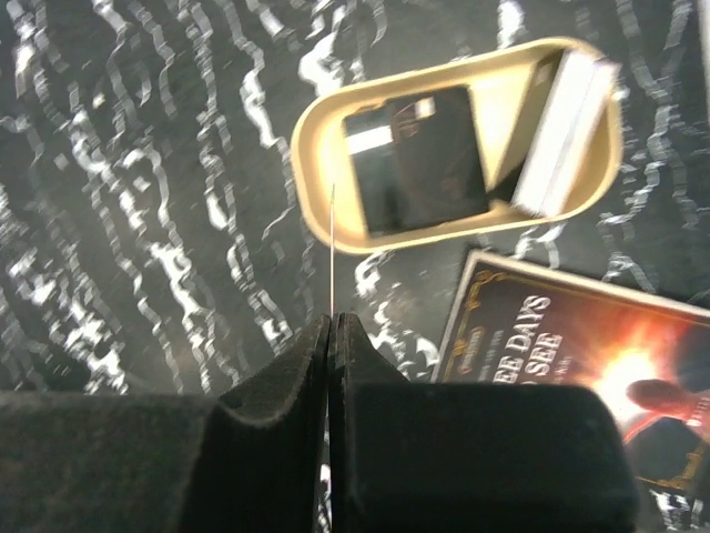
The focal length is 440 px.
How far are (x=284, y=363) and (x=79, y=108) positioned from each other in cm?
33.9

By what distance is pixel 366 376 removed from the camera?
8.7cm

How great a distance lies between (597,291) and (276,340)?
0.782 feet

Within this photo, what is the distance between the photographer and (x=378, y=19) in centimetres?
28.8

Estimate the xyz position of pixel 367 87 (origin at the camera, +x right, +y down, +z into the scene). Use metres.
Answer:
(0.007, -0.110, 0.262)

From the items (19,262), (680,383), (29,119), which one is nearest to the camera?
(680,383)

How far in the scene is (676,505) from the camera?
13.48 inches

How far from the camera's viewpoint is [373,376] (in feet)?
0.286

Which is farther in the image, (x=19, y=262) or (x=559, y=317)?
(x=19, y=262)

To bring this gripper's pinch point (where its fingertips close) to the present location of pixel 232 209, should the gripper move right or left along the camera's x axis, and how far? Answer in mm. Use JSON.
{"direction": "left", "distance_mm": 86}

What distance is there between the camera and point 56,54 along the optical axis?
32.3 cm

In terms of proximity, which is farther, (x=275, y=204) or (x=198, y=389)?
(x=198, y=389)

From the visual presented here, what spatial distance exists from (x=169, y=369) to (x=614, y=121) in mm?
378

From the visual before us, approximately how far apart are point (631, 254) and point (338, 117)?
0.224m

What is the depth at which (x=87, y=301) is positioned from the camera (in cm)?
37.1

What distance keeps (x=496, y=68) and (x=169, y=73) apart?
0.751 ft

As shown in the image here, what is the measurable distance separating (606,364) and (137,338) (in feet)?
1.223

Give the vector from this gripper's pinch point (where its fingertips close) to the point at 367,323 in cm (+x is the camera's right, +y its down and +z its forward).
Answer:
(1.7, 2.4, 19.1)

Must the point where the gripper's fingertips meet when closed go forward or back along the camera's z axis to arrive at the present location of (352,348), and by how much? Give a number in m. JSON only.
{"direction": "back", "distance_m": 0.045}

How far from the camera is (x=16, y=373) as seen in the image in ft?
1.310

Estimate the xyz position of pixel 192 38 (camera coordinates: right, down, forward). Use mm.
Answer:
(-116, -165, 307)

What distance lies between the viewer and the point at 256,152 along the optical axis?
320 mm

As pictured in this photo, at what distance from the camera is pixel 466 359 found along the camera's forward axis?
0.328 m

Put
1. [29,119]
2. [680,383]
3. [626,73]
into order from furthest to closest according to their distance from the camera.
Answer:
[29,119]
[680,383]
[626,73]

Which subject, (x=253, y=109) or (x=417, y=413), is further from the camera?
(x=253, y=109)

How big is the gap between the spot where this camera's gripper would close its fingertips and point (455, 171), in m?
0.183

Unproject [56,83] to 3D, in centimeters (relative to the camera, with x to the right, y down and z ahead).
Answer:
(-22.8, -14.2, 32.8)
